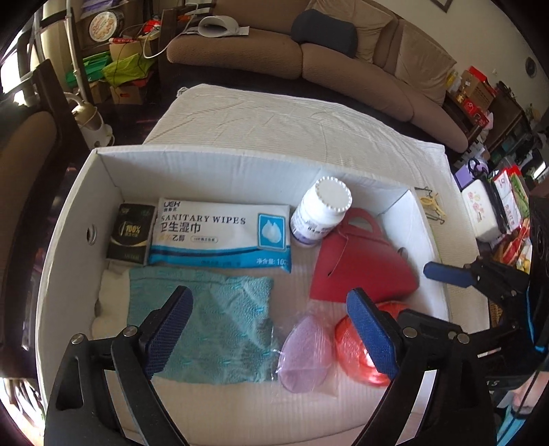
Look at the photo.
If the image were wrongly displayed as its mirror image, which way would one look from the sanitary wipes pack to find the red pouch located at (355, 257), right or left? left
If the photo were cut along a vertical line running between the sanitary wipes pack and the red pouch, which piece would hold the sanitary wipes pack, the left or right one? left
